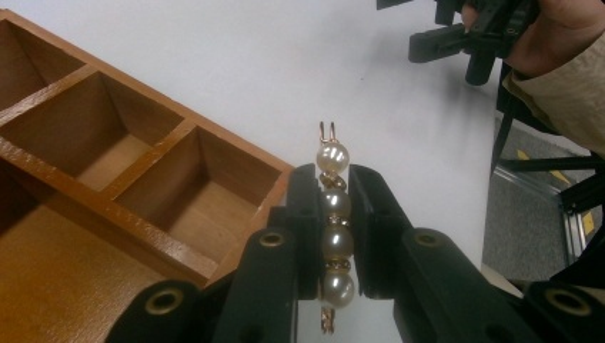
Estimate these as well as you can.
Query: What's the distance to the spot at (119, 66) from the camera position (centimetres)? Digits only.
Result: 24.0
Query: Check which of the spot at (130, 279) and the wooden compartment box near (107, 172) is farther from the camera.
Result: wooden compartment box near (107, 172)
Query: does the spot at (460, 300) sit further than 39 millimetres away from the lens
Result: yep
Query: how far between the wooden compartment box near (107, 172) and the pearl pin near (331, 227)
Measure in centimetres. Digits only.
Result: 16.5
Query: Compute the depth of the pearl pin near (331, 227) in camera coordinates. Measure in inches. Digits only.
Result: 3.5
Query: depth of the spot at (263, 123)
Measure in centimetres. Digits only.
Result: 24.7
